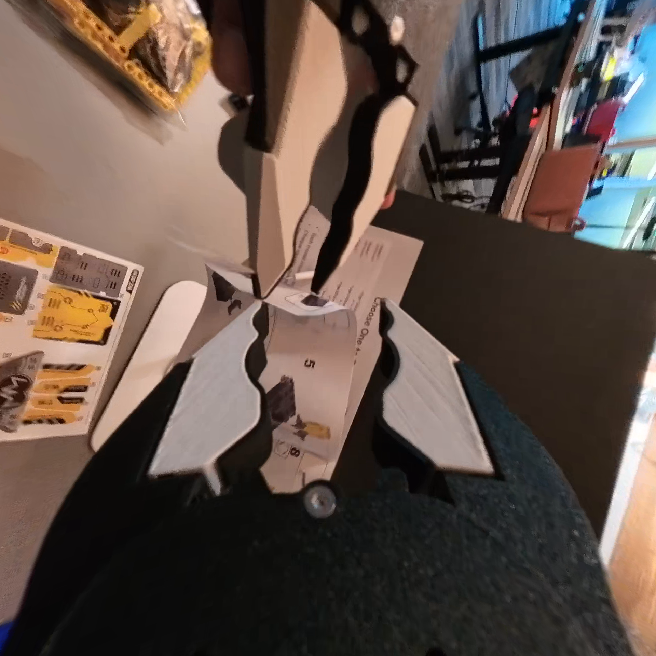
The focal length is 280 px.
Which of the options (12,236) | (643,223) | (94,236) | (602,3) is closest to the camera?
(12,236)

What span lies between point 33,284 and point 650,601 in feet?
22.982

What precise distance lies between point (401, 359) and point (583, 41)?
253.7 centimetres

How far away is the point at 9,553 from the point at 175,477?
0.408 metres

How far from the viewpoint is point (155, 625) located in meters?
0.038

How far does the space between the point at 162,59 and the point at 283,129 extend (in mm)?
246

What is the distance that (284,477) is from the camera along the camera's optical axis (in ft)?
0.668

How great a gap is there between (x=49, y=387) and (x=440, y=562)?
361mm

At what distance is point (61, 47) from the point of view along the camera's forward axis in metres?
0.215

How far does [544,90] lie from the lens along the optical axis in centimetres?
162.4

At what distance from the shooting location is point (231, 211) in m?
0.354

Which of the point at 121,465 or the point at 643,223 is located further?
the point at 643,223

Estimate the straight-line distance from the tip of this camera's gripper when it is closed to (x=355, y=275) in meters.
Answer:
0.081

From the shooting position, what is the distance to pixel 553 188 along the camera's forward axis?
1624 millimetres

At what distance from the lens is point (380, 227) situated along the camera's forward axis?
0.228 meters

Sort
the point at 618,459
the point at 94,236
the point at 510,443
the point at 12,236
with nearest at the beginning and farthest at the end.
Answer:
the point at 510,443 < the point at 618,459 < the point at 12,236 < the point at 94,236

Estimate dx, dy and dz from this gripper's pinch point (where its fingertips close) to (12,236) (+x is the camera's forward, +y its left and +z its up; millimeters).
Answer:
(69, 254, 59)

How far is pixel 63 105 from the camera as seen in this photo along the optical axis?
0.224m

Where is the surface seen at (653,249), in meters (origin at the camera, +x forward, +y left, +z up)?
(3.391, -4.005, 0.966)

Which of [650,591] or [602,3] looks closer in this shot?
[602,3]

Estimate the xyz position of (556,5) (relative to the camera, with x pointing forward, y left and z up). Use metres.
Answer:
(3.332, -2.765, 3.899)

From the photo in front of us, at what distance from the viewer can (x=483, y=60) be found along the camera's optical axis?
2.213 metres

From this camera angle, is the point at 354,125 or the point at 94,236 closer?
the point at 354,125

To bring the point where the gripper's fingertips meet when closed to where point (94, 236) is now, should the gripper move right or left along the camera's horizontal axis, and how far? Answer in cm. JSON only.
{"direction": "left", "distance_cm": 22.0}

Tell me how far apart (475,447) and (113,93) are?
371 mm

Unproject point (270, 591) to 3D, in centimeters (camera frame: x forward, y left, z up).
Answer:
(4.1, 0.9, -4.0)

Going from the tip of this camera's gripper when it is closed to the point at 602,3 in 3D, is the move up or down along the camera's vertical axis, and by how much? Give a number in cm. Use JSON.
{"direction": "up", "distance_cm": 200.5}
